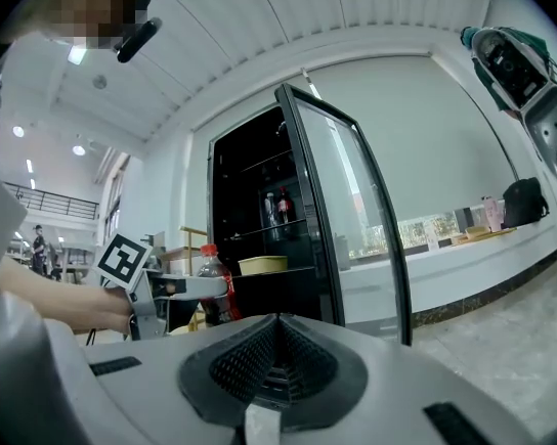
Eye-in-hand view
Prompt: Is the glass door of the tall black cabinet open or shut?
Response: The cabinet's glass door is open.

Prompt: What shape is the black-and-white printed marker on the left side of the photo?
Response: The printed marker is square.

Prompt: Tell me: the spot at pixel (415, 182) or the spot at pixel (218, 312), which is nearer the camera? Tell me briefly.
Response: Should be the spot at pixel (218, 312).

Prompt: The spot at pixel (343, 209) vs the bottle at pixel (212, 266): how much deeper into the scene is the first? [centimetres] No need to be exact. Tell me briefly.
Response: Estimated 17 cm.

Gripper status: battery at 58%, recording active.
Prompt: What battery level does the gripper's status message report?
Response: The status message reports a battery level of 58%.

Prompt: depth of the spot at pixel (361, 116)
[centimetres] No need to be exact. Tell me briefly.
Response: The depth is 111 cm.

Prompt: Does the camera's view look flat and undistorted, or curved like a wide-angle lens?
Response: The view looks curved, as if taken through a wide-angle fisheye lens.

